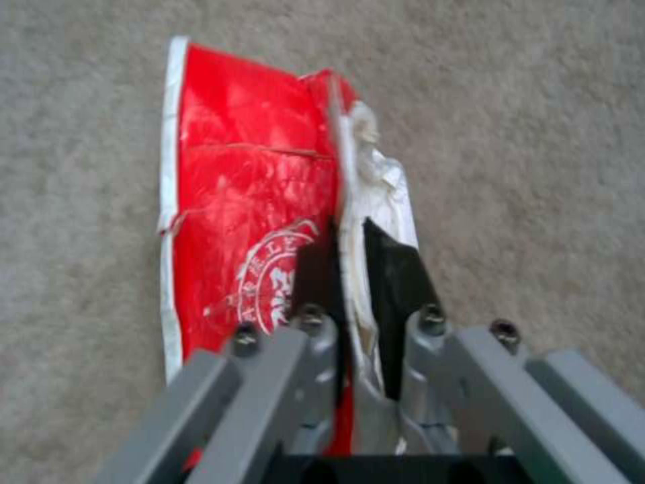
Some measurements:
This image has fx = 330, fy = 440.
Depth to pixel x=32, y=302, please. Tell me briefly.
Answer: Pixel x=32, y=302 appears at a camera distance of 122 mm.
In terms of distance to the camera, which is greater: pixel x=625, y=130 or pixel x=304, y=100? Use a full sentence.
Answer: Between pixel x=625, y=130 and pixel x=304, y=100, the object deeper in the scene is pixel x=625, y=130.
In the actual world, pixel x=32, y=302 is how far from pixel x=286, y=38? Tell me briefly.
Answer: From pixel x=32, y=302 to pixel x=286, y=38 it is 137 mm.
Tell me whether pixel x=283, y=206 is closer to the camera than pixel x=426, y=93. Reply YES or NO.
Answer: YES
